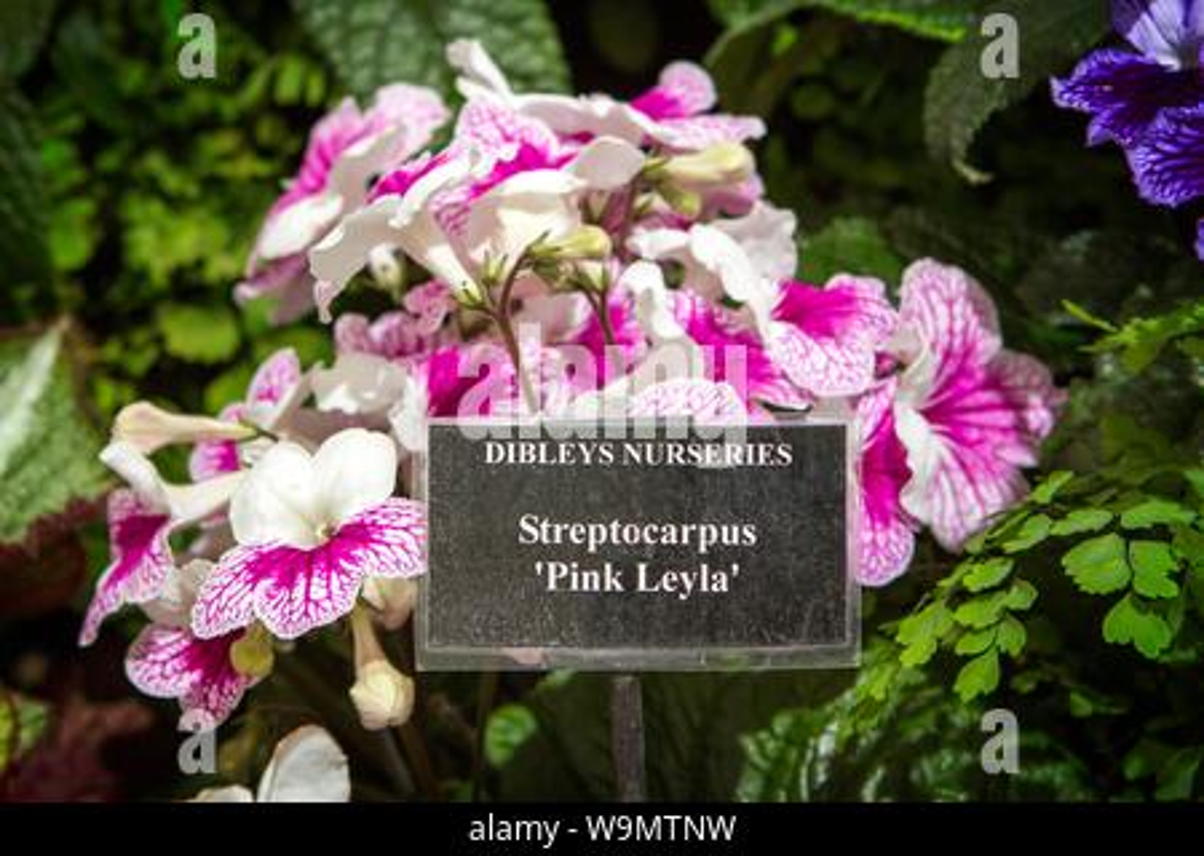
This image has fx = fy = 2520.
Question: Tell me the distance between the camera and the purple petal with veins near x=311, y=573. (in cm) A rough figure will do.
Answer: 50 centimetres

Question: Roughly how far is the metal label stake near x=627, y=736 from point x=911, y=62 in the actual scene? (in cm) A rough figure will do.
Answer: 27 centimetres

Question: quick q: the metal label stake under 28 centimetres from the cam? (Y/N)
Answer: N

